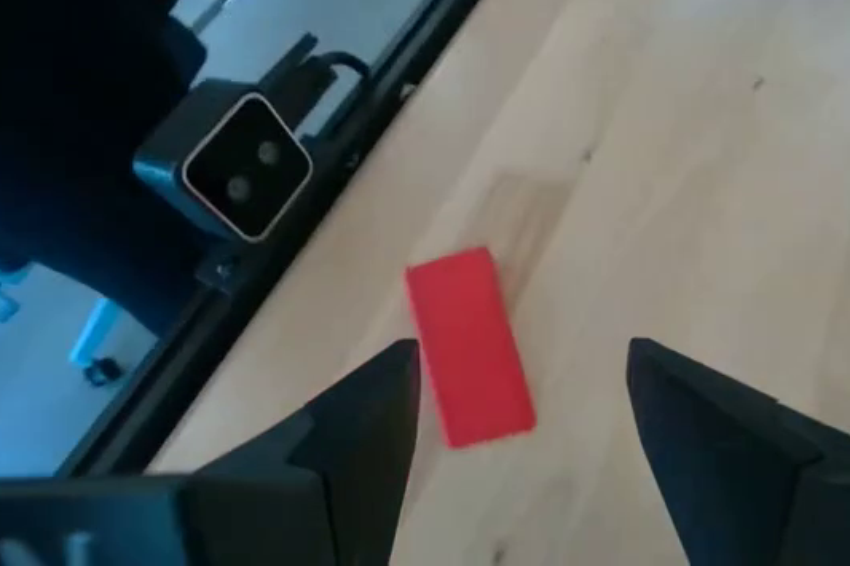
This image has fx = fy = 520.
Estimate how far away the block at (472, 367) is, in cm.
16.5
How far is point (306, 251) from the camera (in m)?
0.213
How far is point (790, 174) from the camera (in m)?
0.185
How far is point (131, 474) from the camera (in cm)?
18.1
